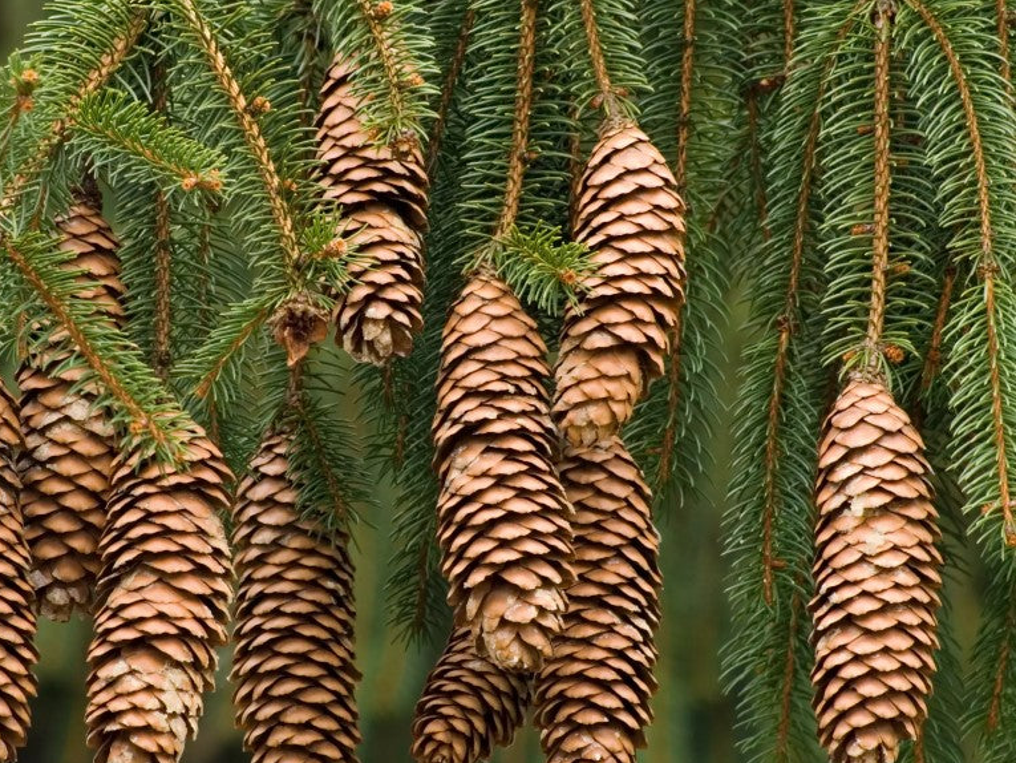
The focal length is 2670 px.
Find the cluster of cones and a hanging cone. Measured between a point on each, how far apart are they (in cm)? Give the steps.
Cluster of cones: at (555, 499), depth ≈ 79.4 cm
Hanging cone: at (69, 435), depth ≈ 82.4 cm
Offset in the image plane ≈ 14.9 cm
Depth offset = 82.4 − 79.4 = 3.0 cm
Total distance = √(offset in the image plane² + depth offset²) = √(14.9² + 3.0²) = 15.2 cm
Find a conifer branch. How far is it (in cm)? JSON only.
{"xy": [246, 128], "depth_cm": 83.1}
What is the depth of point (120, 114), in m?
0.810
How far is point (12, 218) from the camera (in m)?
0.818
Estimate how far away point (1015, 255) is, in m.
0.847
